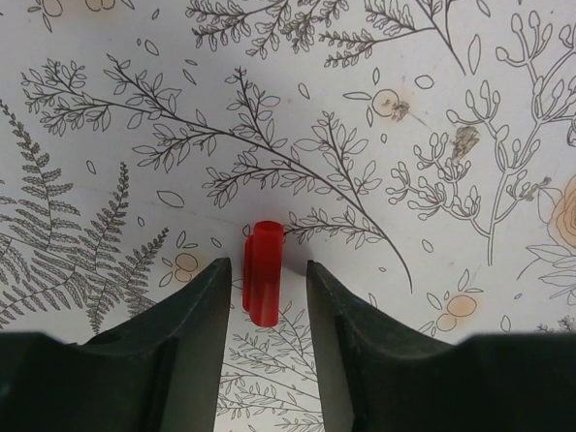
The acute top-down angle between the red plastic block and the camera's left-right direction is 86 deg.
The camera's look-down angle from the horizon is 67 deg.
